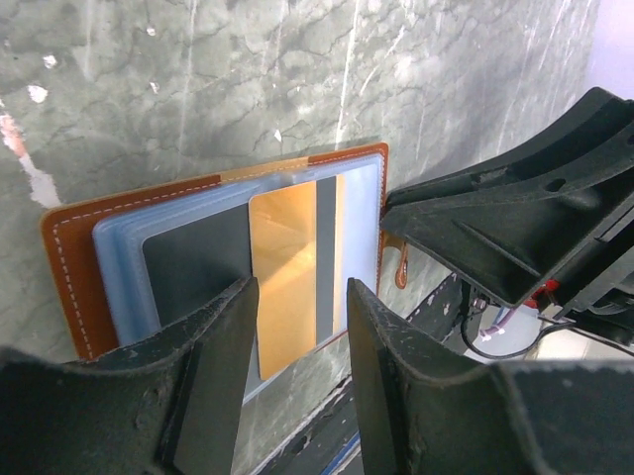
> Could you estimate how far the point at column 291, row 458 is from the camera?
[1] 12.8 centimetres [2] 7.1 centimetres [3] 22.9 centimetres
3
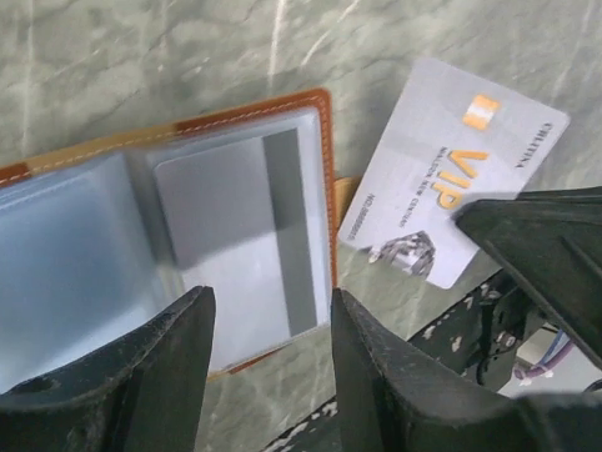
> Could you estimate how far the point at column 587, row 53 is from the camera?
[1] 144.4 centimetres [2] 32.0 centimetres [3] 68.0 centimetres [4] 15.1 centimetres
2
